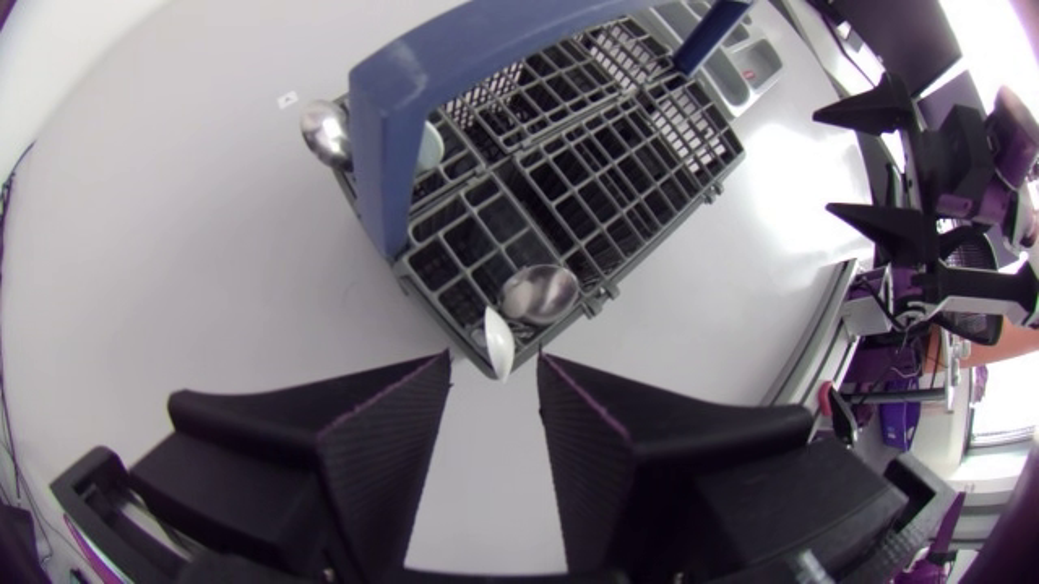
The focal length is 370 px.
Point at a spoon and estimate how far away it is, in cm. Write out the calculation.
Pixel: (543, 289)
Edge pixels: (502, 291), (576, 297)
Size in the image = √((576 − 502)² + (297 − 291)²) = 74 px
Actual size ≈ 3.0 cm
Depth = focal length × actual size ÷ size in the image = 370 × 3.0 ÷ 74 = 15.0 cm
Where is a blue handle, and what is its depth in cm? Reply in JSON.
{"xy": [416, 73], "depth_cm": 6.3}
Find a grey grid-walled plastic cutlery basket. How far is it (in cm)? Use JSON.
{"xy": [593, 148], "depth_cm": 17.6}
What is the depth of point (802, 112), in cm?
43.7
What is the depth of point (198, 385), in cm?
20.6
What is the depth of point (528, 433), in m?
0.25
